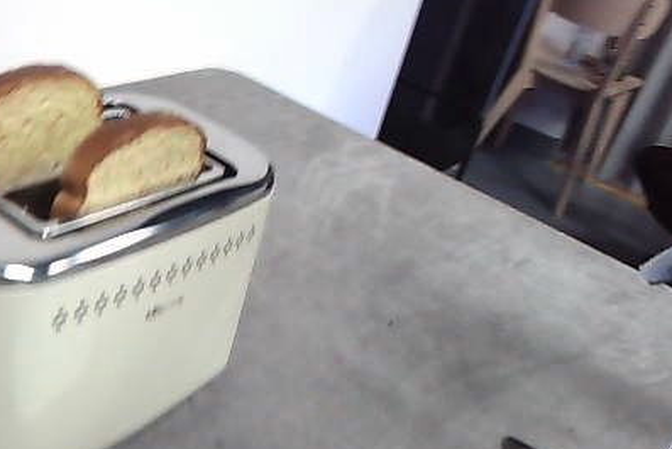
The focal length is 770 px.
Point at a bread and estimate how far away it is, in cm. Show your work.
Position in the image: (24, 119)
Edges: (9, 72), (43, 179)
Apparent size = √((43 - 9)² + (179 - 72)²) = 112 px
Actual size ≈ 6.2 cm
Depth = focal length × actual size / apparent size = 770 × 6.2 / 112 = 42.6 cm
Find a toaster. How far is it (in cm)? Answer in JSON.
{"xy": [34, 336], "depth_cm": 38.7}
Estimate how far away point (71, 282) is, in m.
0.38
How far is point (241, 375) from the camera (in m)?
0.61
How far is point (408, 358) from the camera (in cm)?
68.1
